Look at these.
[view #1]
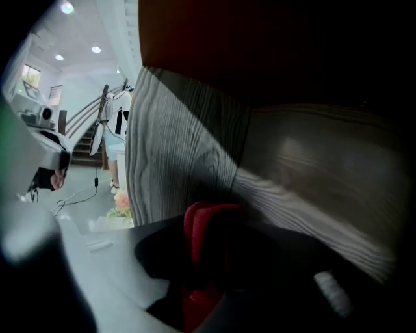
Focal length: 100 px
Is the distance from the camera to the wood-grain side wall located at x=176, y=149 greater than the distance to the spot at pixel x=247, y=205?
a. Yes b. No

b

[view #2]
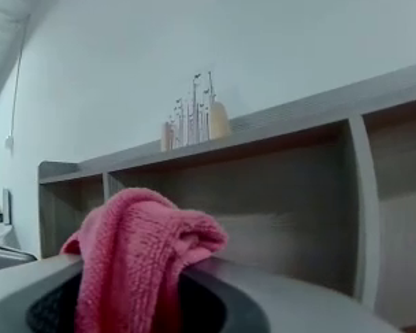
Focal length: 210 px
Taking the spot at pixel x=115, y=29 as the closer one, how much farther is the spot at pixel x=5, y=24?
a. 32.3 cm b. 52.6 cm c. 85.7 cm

b

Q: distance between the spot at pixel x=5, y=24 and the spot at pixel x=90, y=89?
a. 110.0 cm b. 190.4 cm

b

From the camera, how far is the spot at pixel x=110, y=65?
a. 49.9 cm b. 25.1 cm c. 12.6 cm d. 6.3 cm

a

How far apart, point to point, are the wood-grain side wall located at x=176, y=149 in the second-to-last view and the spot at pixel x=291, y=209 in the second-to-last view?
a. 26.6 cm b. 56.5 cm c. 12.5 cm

c

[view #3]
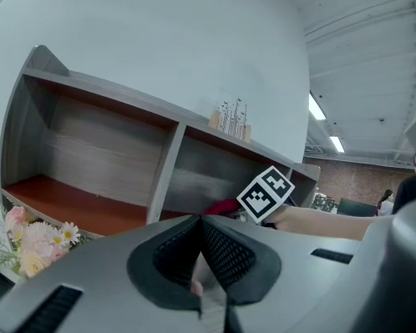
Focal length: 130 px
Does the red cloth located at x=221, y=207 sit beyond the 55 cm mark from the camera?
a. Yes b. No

b

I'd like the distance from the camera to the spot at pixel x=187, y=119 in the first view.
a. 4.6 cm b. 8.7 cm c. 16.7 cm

b

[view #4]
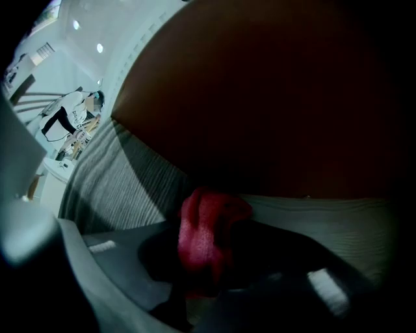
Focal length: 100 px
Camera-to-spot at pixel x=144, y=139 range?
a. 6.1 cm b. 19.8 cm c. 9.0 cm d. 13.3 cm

a

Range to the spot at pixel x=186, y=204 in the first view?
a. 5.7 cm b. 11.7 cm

b

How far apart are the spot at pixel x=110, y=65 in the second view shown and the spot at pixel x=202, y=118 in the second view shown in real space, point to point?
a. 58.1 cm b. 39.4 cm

b

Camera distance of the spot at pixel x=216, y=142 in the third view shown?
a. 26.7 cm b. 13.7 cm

a

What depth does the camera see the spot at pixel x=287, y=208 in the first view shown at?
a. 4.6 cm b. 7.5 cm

b

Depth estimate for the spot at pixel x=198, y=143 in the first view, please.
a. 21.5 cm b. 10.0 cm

b

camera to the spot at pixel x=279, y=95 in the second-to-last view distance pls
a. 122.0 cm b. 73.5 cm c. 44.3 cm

c

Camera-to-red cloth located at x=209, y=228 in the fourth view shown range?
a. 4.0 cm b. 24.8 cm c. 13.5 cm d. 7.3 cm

d

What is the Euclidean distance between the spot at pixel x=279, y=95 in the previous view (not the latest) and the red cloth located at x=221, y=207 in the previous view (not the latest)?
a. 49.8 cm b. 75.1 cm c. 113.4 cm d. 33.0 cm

a

